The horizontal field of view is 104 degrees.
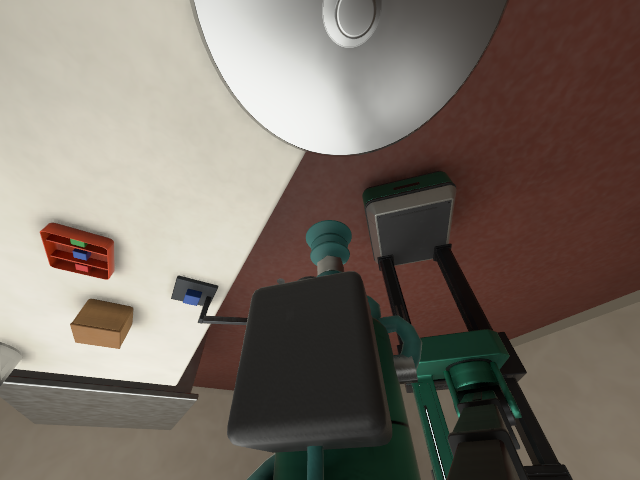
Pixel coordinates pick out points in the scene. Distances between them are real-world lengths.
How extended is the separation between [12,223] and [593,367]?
4498 millimetres

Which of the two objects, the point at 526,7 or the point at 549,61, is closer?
the point at 526,7

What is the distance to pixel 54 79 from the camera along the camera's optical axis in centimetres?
35.1

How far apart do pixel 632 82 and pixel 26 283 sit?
2.433 meters

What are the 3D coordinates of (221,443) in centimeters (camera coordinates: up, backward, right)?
(-334.3, -410.4, -161.8)

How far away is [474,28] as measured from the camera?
0.308 metres

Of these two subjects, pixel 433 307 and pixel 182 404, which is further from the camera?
pixel 433 307

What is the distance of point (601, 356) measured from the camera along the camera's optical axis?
106.69 inches

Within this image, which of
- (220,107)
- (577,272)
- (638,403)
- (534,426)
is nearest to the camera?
(220,107)

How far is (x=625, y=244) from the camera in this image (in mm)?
1948

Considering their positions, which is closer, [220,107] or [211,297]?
[220,107]

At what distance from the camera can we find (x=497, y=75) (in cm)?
110.8

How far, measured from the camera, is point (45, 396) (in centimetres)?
154.3

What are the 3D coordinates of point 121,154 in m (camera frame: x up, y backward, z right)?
(0.148, -0.432, -0.343)

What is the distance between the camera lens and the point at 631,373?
249.9 cm

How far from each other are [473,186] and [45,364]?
238.8 cm

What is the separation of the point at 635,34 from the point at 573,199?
90.5 centimetres

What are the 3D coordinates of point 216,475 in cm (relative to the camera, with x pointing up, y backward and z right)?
(-362.4, -384.3, -159.3)

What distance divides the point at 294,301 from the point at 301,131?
0.379 meters

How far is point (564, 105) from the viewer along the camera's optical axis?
1204mm

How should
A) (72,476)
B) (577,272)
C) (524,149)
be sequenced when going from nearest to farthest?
(524,149) → (577,272) → (72,476)

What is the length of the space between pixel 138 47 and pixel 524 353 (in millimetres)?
4544

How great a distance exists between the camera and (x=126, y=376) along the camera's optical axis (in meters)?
1.278
